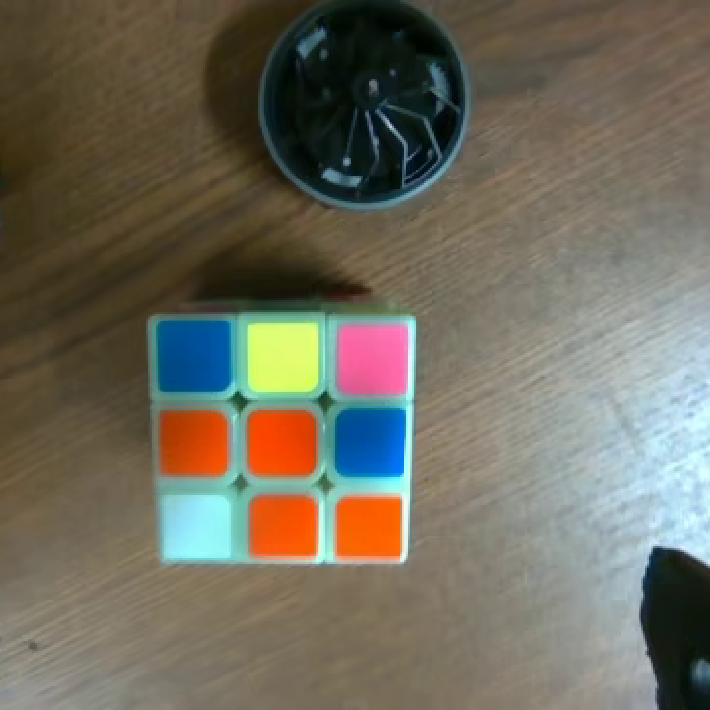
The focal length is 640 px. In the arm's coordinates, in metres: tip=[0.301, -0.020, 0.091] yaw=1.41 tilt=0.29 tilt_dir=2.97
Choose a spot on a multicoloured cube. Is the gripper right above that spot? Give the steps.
Multicoloured cube: pixel (281, 383)
Where the gripper would land: (299, 486)
Offset right in the picture ≈ -0.005 m
Offset up in the picture ≈ 0.023 m
Picture right, in the arm's axes = (cos(yaw), sin(yaw)) = (cos(1.41), sin(1.41)) = (0.160, 0.987)
Picture up, in the arm's axes = (-sin(yaw), cos(yaw)) = (-0.987, 0.160)
Move = offset right × picture right + offset up × picture up = -0.005 × (0.160, 0.987) + 0.023 × (-0.987, 0.160) = (-0.024, -0.001) m
Goal = tip + move = (0.301, -0.020) + (-0.024, -0.001) = (0.277, -0.021) m
Length of the move = √((-0.024)² + (-0.001)²) = 0.024 m
Lined up (within 0.02 m)? 0.024 ≥ 0.02, so no
